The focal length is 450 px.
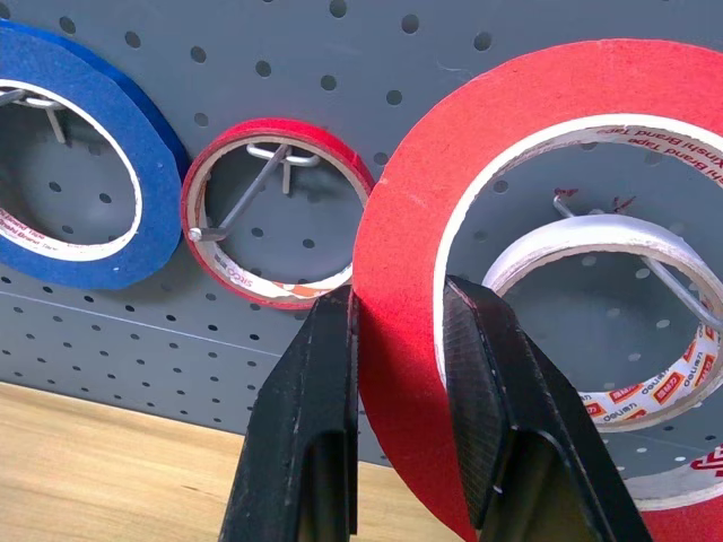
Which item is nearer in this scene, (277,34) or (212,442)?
(277,34)

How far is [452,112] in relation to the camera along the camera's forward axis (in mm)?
92

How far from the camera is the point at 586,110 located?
9.0cm

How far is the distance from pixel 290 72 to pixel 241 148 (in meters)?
0.037

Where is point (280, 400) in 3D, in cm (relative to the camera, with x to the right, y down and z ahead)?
(-1.1, 2.0, 6.6)

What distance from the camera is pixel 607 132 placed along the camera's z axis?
9.2 centimetres

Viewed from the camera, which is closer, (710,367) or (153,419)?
(710,367)

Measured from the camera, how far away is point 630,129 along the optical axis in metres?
0.091

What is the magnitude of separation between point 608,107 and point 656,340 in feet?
0.526

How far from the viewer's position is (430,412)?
88 millimetres

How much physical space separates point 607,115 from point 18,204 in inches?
9.60

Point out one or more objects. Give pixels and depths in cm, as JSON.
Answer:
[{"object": "red tape", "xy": [531, 203], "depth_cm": 17.2}, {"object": "whitish roll", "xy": [617, 326], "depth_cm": 20.4}]

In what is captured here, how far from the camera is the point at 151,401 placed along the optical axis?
1.021ft

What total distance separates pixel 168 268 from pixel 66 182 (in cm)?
5.9

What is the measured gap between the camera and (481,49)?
14.8 centimetres

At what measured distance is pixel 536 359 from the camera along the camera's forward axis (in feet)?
0.226

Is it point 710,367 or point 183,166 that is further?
point 183,166

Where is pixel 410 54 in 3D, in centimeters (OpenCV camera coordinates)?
(1.8, -7.3, 15.1)
